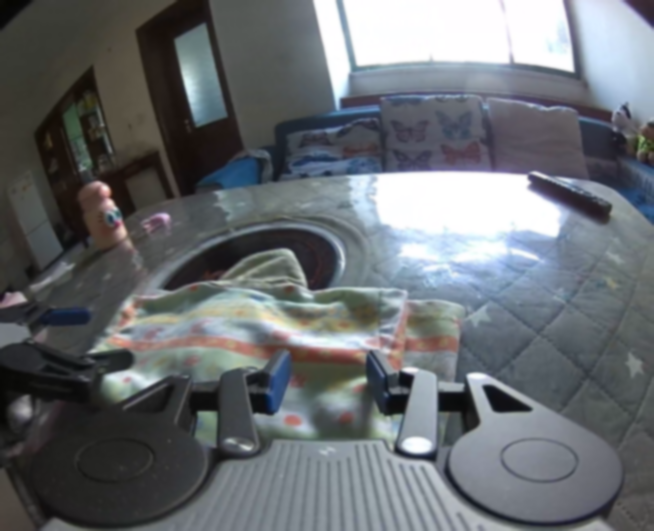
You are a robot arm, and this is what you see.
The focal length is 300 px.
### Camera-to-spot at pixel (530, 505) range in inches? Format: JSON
{"estimate_in": 1.3}

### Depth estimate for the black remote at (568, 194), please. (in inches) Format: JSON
{"estimate_in": 13.9}

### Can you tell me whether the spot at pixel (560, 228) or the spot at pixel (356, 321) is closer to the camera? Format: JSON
{"estimate": "spot at pixel (356, 321)"}

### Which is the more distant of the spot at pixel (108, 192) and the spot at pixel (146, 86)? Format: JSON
{"estimate": "spot at pixel (146, 86)"}

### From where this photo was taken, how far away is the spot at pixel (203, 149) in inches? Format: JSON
{"estimate_in": 97.7}

